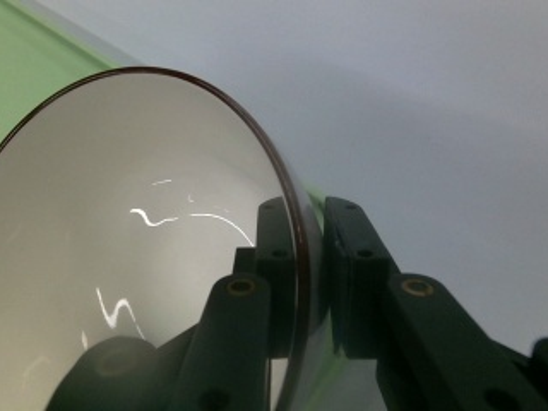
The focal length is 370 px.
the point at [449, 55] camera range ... 15.7 centimeters
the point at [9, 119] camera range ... 23.7 centimeters
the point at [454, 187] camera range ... 14.2 centimeters
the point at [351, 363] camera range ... 13.4 centimeters
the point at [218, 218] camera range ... 13.3 centimeters
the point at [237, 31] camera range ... 19.9 centimeters
